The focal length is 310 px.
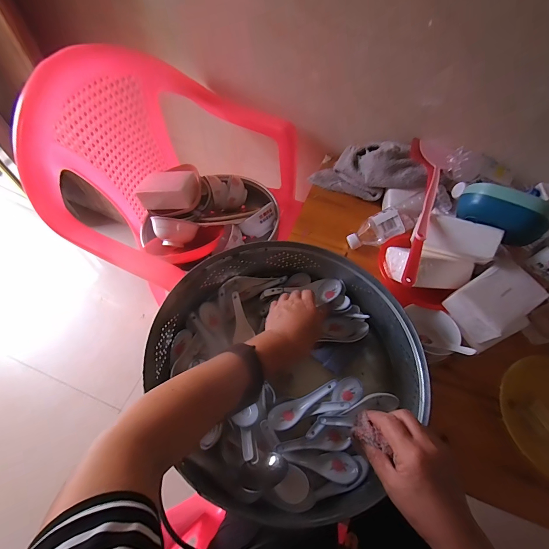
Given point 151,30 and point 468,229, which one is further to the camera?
point 151,30

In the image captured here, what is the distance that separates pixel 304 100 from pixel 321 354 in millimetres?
644

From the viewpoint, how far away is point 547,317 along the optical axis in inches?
21.92

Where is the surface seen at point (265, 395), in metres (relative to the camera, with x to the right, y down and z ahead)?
(-0.014, 0.191, 0.476)

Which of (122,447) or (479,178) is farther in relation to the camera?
(479,178)

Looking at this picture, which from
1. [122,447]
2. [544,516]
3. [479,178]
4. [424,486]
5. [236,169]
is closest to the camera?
[122,447]

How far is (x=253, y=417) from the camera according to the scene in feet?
1.478

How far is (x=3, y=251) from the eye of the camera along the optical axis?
4.679 ft

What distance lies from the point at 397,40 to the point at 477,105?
246 millimetres

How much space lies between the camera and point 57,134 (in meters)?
0.625

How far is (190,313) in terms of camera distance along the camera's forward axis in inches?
21.66

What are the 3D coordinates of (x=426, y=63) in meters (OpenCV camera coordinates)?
(0.322, -0.447, 0.653)

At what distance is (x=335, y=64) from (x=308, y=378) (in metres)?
0.688

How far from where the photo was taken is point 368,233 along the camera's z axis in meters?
0.647

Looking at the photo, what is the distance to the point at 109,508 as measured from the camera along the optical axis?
196mm

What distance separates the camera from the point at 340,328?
21.65 inches

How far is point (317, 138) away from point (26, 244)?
1441 mm

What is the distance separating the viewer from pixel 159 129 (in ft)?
2.677

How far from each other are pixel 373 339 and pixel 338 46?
634 mm

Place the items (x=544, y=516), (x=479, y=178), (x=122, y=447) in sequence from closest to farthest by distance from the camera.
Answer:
(x=122, y=447)
(x=544, y=516)
(x=479, y=178)

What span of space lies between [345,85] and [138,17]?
1.798 feet

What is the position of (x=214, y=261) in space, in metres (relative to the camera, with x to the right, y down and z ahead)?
(-0.104, -0.022, 0.533)

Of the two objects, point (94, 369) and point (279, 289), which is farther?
point (94, 369)
